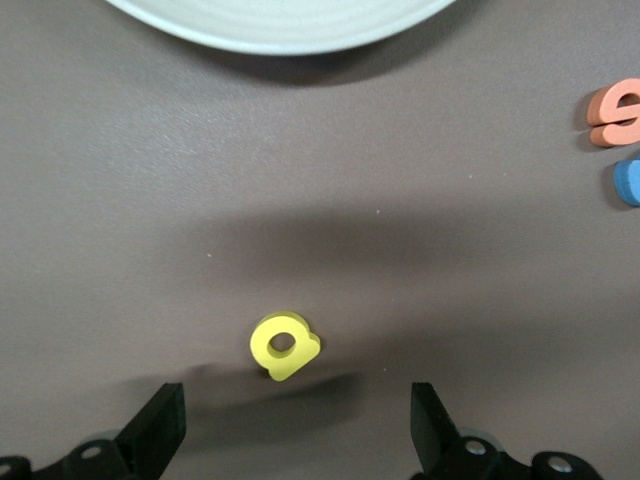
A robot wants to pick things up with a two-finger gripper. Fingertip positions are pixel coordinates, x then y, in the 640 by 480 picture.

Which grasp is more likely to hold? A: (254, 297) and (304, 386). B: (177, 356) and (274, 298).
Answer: A

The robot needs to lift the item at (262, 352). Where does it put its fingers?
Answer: [[239, 372], [328, 307]]

